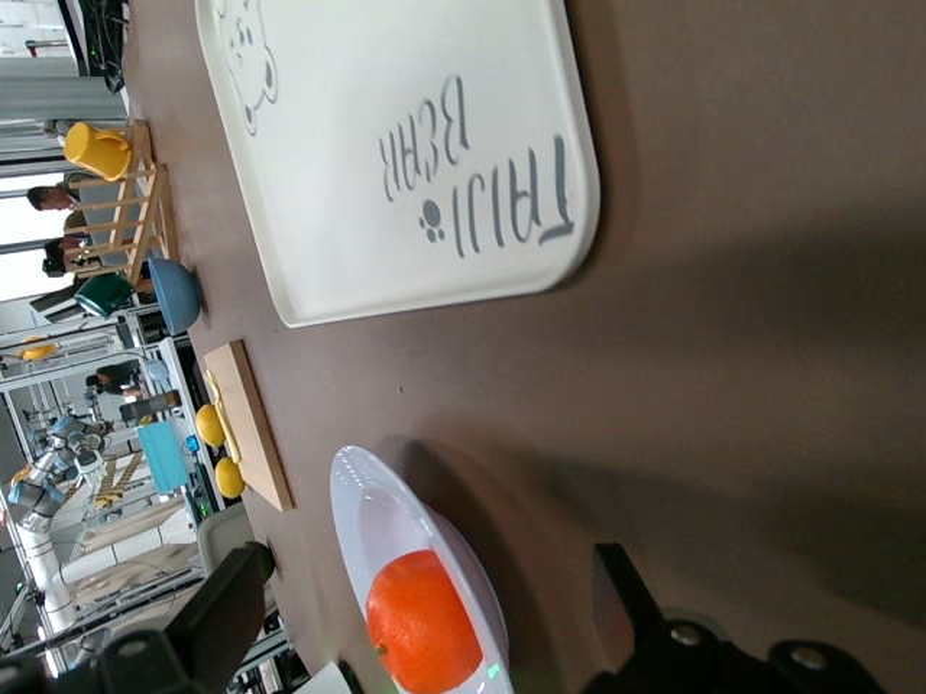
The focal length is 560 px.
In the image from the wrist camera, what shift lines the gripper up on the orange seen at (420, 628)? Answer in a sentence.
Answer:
Depth aside, aligning with the orange seen at (420, 628) needs a move of 12 mm to the left and 99 mm down.
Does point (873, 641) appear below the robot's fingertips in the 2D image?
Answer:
Yes.
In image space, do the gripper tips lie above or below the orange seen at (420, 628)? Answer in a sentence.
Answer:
The gripper tips appear above the orange seen at (420, 628) in the photo.
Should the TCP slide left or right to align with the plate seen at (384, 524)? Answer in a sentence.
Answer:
Measured against the claw, the plate seen at (384, 524) lies left.
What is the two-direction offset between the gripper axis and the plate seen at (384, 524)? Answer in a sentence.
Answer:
The alignment correction needed for the plate seen at (384, 524) in the gripper's own frame is 44 mm to the left and 85 mm down.
